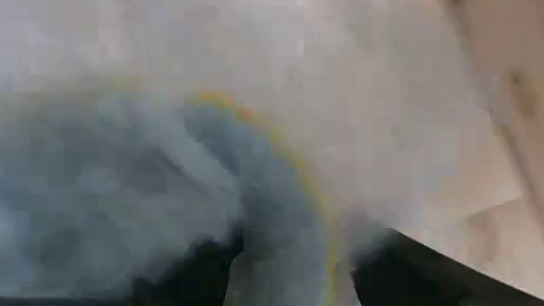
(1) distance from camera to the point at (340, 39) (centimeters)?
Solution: approximately 17.9 cm
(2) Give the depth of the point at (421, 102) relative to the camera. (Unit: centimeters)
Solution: approximately 17.9 cm
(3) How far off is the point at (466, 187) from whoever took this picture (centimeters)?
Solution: approximately 17.4 cm
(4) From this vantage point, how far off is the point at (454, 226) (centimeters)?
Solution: approximately 17.0 cm
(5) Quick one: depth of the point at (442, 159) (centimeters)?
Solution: approximately 17.5 cm
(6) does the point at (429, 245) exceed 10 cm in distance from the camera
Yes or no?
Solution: yes
